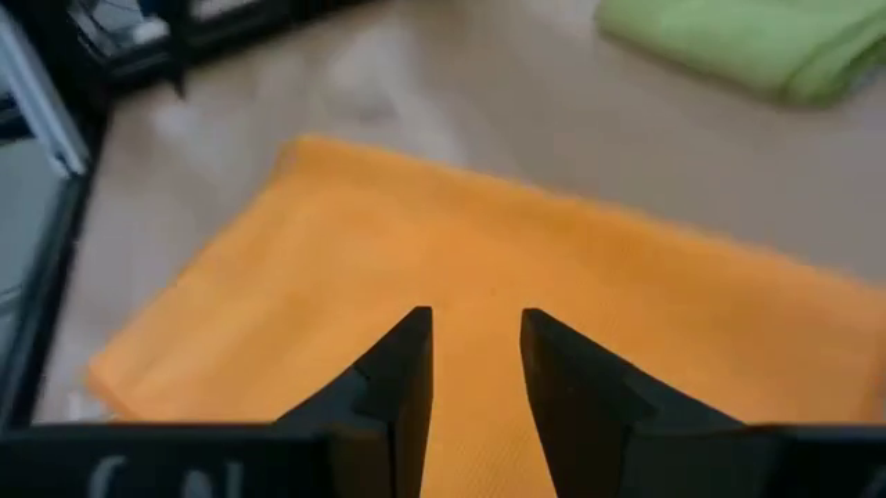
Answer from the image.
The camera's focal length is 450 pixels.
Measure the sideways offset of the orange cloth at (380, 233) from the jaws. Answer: The lateral move that lines the hand up with the orange cloth at (380, 233) is 4.6 centimetres to the left.
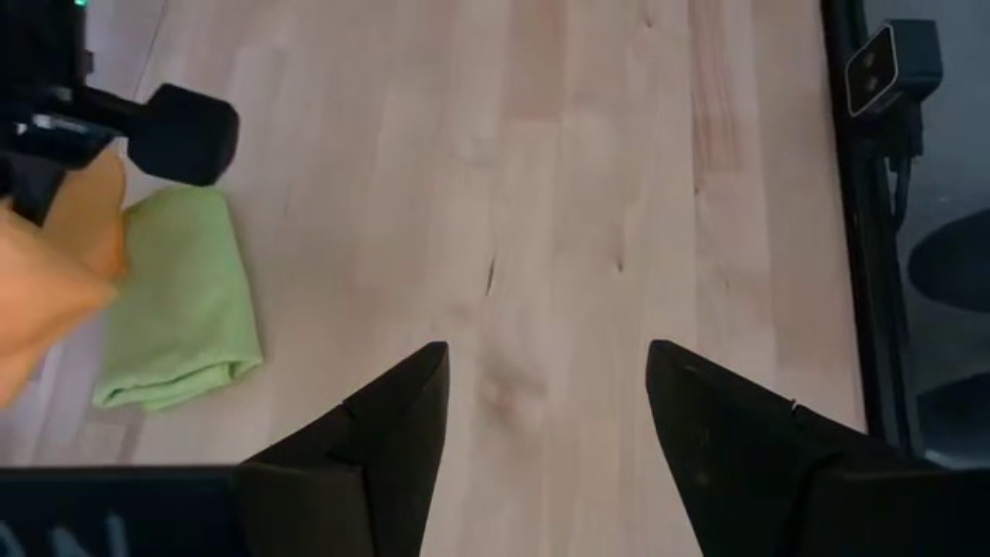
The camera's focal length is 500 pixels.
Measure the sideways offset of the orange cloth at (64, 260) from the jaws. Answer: The lateral move that lines the hand up with the orange cloth at (64, 260) is 23.7 centimetres to the left.
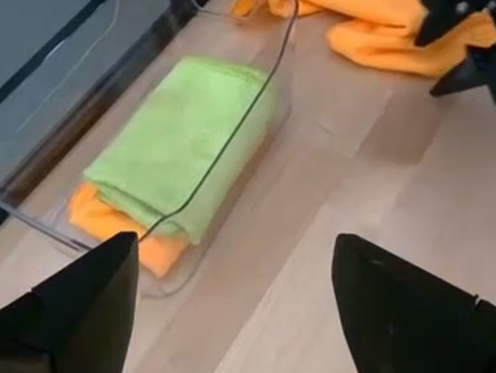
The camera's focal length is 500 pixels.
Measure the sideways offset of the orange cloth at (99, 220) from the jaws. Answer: The lateral move that lines the hand up with the orange cloth at (99, 220) is 8.5 centimetres to the left.
